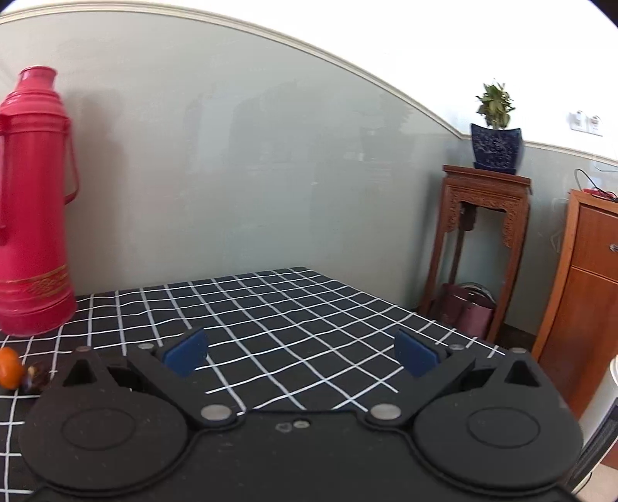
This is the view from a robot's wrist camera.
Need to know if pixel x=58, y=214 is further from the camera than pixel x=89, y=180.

no

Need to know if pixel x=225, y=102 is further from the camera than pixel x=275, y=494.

yes

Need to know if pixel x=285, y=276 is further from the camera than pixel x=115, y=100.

yes

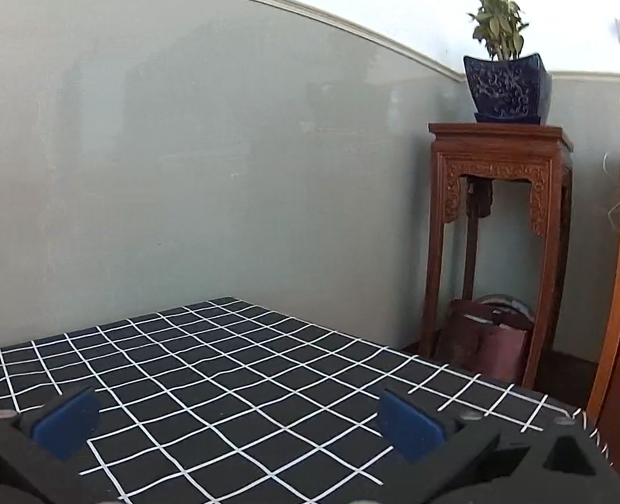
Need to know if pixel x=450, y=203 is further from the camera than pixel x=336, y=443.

yes

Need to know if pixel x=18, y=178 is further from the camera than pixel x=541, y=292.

no

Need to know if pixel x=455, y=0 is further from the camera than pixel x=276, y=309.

yes

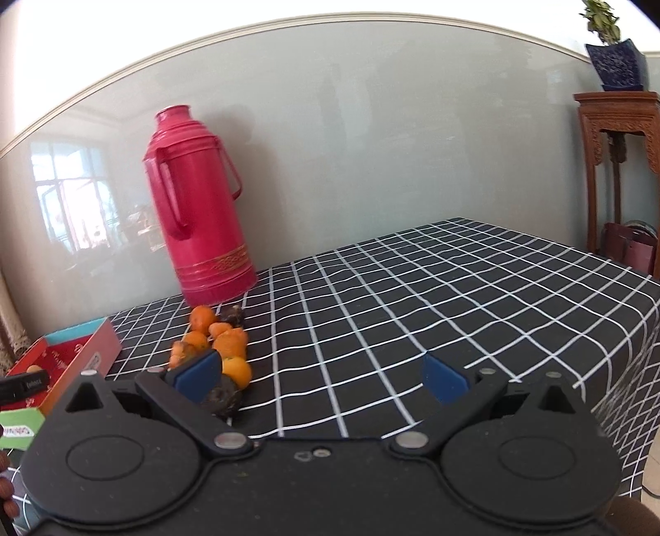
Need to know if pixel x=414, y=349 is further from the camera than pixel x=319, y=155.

no

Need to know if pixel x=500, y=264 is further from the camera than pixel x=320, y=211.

no

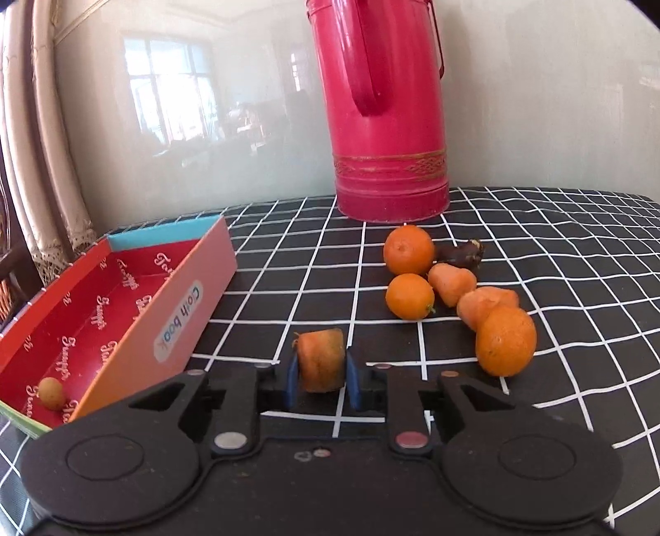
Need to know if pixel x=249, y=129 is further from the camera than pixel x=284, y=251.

yes

